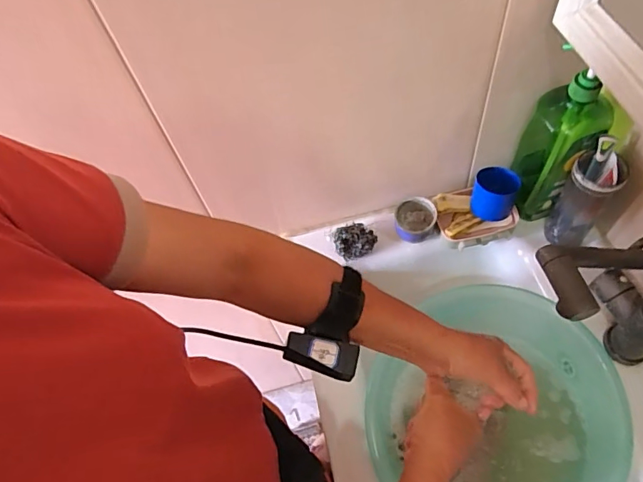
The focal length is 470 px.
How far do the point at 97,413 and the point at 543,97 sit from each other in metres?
0.597

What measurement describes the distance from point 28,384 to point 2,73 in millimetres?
354

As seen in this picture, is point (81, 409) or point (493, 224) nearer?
point (81, 409)

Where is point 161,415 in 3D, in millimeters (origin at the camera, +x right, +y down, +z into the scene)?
(-93, 102, 280)

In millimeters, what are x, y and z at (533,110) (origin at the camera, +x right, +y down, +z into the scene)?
(286, -175, 609)

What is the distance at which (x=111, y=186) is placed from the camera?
329mm

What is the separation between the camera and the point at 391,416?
641 millimetres

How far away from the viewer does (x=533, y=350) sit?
2.159ft

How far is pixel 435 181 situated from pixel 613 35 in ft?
1.098

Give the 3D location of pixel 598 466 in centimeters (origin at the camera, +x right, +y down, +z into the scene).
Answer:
(35.1, 28.5, 56.5)

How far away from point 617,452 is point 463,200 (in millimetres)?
395

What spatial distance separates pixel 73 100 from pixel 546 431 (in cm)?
68.3

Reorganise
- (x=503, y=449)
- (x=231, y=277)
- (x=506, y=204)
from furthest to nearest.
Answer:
(x=506, y=204)
(x=503, y=449)
(x=231, y=277)

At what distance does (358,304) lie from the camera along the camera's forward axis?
451 mm

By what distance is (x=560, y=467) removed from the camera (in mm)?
580

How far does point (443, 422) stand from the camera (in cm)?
43.7

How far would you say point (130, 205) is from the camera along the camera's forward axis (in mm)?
339

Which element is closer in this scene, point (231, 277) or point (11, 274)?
point (11, 274)

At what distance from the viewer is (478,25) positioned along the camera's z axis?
52.6 centimetres

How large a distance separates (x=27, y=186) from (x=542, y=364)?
64.7cm

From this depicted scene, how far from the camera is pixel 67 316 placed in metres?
0.245

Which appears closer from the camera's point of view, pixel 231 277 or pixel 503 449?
pixel 231 277

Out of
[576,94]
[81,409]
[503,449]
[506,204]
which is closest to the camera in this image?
[81,409]
